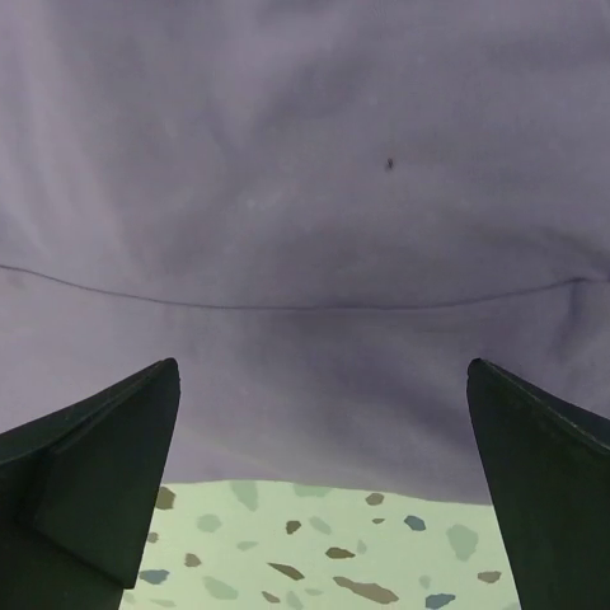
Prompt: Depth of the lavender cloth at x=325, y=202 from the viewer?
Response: That's 6.3 inches.

